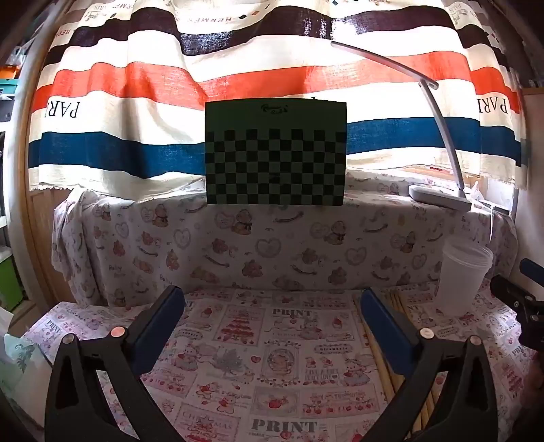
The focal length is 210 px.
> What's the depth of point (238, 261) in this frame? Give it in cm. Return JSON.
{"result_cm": 30.4}
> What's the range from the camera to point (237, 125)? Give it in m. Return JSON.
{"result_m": 0.223}
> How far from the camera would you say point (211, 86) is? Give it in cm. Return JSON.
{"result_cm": 27.1}
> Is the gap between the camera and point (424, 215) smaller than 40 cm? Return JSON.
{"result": true}
